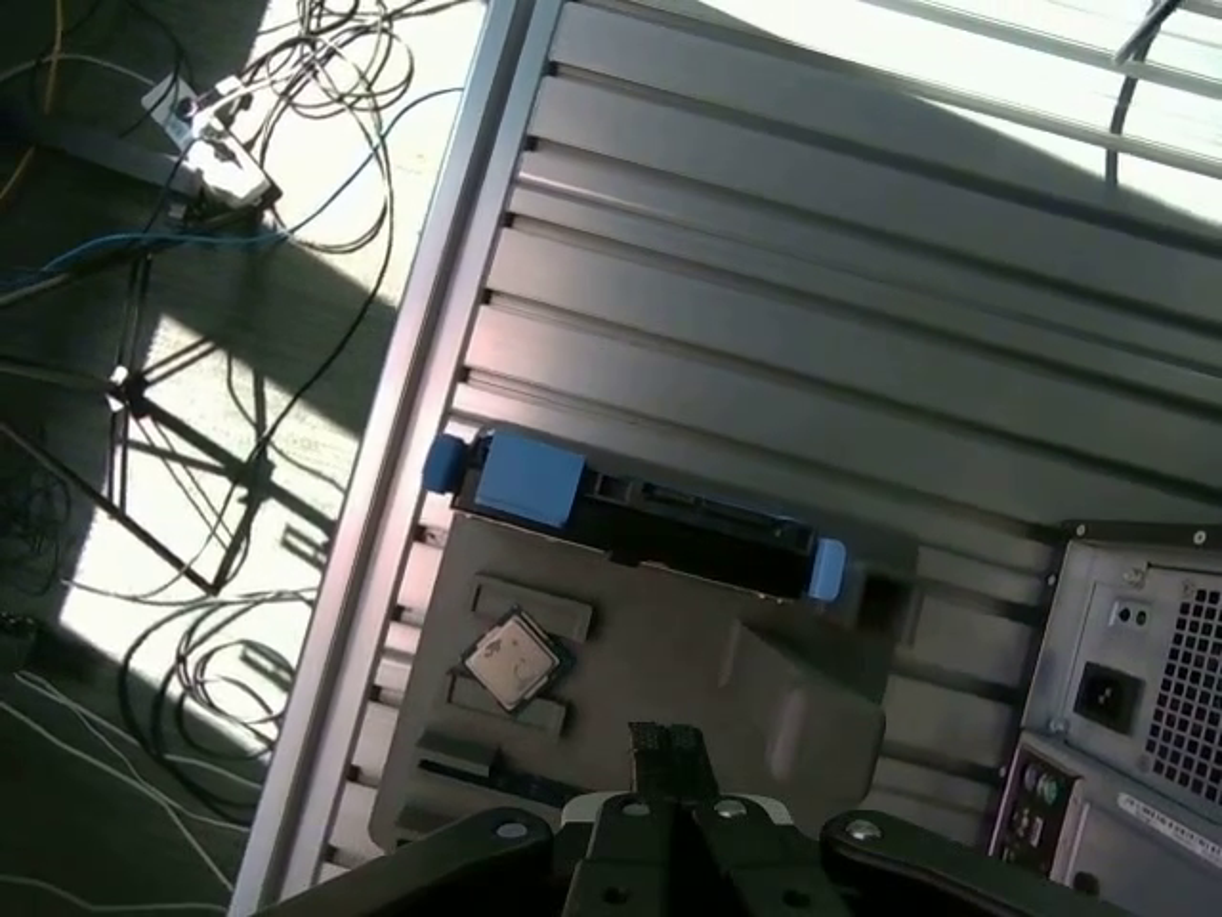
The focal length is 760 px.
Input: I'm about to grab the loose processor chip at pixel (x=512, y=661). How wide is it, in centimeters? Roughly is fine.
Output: 4
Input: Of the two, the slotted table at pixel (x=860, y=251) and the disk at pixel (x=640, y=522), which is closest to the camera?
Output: disk
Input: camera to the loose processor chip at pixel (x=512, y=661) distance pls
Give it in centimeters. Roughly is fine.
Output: 34
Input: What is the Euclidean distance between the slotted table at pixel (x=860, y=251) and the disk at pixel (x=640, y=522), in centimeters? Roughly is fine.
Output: 23
